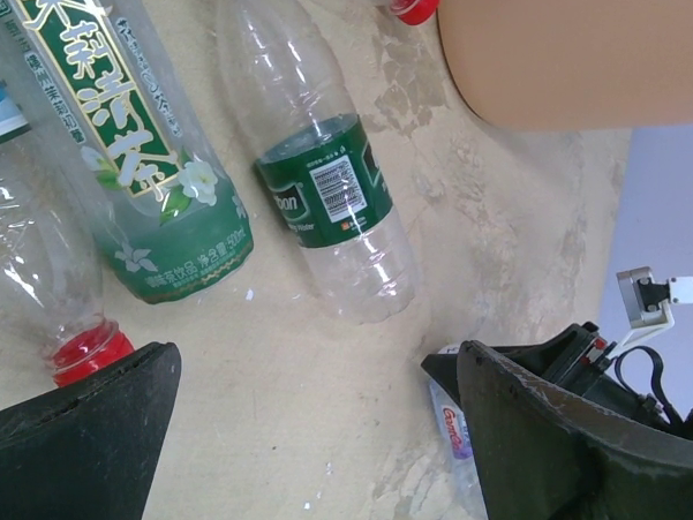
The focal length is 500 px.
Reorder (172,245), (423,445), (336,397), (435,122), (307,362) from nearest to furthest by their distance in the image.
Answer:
1. (172,245)
2. (307,362)
3. (336,397)
4. (435,122)
5. (423,445)

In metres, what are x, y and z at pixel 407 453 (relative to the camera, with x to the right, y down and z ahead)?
(0.053, 0.170, 0.432)

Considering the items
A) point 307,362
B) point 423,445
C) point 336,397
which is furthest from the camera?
point 423,445

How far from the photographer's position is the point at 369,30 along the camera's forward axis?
35.4 cm

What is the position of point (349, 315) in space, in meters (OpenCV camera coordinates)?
(0.002, 0.035, 0.313)

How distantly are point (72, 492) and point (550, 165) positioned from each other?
1.956ft

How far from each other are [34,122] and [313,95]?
5.05 inches

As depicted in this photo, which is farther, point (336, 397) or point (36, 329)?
point (336, 397)

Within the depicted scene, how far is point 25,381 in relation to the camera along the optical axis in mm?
218

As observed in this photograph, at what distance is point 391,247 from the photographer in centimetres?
29.7

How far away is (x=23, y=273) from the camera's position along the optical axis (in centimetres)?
17.2

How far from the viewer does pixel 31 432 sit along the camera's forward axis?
78mm

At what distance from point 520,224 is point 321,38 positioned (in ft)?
1.178

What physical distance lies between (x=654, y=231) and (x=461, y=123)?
19.27 inches

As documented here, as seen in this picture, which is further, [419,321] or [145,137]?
[419,321]

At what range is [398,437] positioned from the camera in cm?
42.1

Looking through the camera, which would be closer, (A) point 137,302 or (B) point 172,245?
(B) point 172,245

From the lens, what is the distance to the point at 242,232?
0.220m

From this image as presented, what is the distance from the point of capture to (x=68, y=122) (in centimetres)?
17.6

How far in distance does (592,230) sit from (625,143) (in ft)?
0.584

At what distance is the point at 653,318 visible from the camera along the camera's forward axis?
34.1 cm

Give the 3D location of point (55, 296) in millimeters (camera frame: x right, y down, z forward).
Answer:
(-110, 14, 185)

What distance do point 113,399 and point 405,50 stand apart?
351mm
